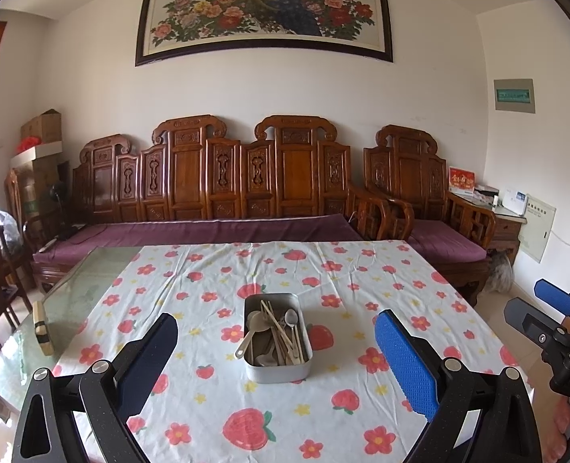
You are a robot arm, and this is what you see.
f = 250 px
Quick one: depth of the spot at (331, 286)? 2.2 ft
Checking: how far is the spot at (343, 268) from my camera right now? 2.5 ft
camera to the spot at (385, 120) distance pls 4.9 ft
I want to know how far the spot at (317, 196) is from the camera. 5.1 ft
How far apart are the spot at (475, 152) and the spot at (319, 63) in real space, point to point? 4.8 ft
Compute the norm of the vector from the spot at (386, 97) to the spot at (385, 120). 0.6 ft
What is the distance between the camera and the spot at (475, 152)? 5.1 ft
